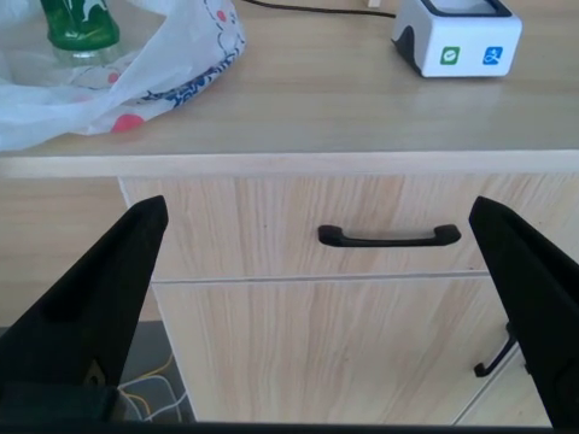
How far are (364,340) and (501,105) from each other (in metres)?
0.306

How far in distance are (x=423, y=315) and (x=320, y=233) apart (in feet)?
0.651

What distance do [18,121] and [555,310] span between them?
0.320 meters

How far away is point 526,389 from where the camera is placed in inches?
24.52

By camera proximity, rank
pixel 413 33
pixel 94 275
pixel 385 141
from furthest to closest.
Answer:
pixel 413 33, pixel 385 141, pixel 94 275

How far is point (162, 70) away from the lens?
13.00 inches

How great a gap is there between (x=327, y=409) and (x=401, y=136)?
0.481 meters

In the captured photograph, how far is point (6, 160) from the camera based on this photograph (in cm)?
28.5

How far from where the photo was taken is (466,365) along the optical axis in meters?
0.557

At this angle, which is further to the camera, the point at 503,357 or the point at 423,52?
the point at 503,357

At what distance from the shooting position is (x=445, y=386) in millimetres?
597

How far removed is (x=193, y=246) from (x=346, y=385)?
0.346 m

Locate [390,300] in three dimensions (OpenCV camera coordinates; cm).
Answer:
(11.3, 9.5, 44.2)

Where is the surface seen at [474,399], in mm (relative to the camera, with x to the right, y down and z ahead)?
(303, 299, 639)

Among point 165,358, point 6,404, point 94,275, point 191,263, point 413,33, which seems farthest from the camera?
point 165,358

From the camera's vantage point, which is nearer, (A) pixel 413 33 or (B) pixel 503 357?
(A) pixel 413 33

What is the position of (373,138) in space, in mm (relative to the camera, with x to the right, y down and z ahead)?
(69, -64, 324)

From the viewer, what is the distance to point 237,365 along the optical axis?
1.712 feet

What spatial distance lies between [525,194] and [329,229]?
0.174m

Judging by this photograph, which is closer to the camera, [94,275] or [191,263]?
[94,275]

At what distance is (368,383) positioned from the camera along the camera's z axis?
579 millimetres

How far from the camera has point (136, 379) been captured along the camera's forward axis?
3.721ft

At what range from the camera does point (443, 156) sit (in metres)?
0.314
